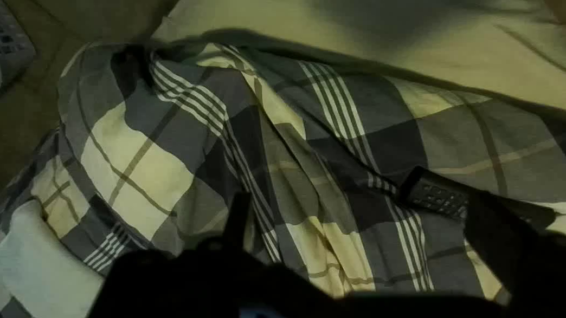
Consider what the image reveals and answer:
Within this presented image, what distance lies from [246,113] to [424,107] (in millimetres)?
207

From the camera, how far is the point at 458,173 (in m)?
0.47

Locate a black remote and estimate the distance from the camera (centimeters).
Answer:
(433,196), 49.2 centimeters

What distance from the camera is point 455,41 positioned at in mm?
494

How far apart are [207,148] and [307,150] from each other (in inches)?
5.01

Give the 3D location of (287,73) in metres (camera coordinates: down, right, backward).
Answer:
(-0.098, 0.005, -0.451)

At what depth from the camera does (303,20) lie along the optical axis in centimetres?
50.5

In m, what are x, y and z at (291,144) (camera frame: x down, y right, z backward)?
(-0.018, 0.010, -0.475)

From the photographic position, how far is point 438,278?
0.52 metres

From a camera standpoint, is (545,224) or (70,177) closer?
(545,224)

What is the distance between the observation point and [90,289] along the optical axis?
738 millimetres

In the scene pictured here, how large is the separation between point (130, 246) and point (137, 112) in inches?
12.90

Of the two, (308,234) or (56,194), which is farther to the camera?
(56,194)

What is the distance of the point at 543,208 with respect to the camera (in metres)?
0.47

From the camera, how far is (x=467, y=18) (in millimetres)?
488

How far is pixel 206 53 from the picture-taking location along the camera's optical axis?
0.47 m

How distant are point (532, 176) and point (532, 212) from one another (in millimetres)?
51
